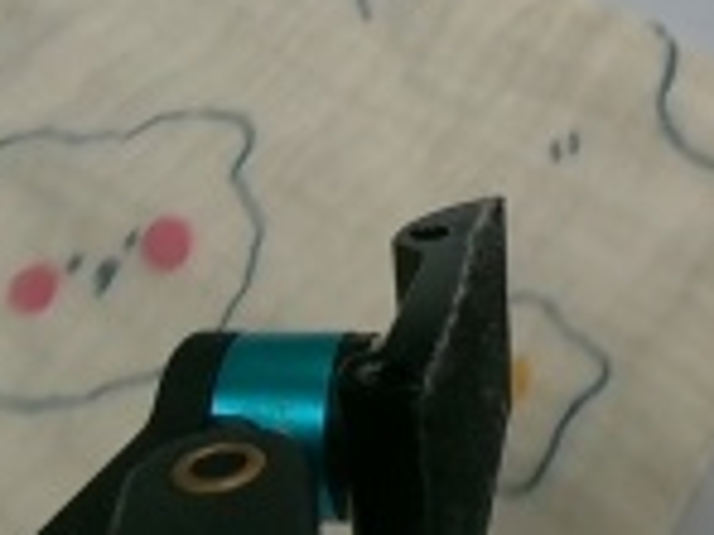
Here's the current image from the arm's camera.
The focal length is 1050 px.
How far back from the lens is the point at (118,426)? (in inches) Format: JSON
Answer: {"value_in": 6.2}
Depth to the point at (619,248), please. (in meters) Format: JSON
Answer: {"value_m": 0.152}
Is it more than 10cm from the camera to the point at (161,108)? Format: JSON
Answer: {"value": true}
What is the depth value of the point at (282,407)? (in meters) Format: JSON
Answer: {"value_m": 0.080}
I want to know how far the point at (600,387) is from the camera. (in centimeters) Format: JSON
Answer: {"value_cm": 14.2}
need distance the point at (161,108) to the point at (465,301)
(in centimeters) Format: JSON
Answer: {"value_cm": 11.1}
